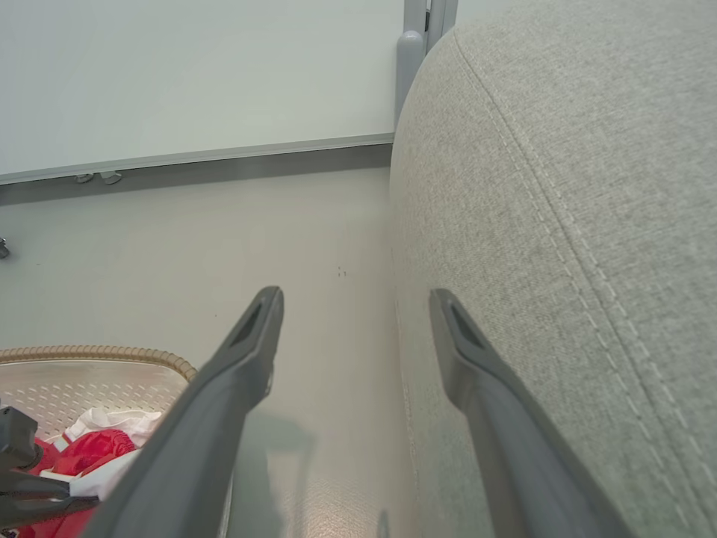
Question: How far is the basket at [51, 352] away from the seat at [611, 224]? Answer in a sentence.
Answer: I'd say 0.408 metres.

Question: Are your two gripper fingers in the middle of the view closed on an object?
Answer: No, they're open and empty.

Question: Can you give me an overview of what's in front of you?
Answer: A large piece of grey upholstered furniture with a stitched seam fills the right side, standing on a smooth light grey floor. A basket with red and white fabric is at the lower left, with a dark gripper-like tool reaching into it. My two open gripper fingers are in the foreground, and a plain white panel stands at the back.

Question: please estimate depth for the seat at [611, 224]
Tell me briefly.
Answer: Estimated at 0.126 metres.

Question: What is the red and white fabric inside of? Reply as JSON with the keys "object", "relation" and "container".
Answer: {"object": "red and white fabric", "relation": "in", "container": "basket"}

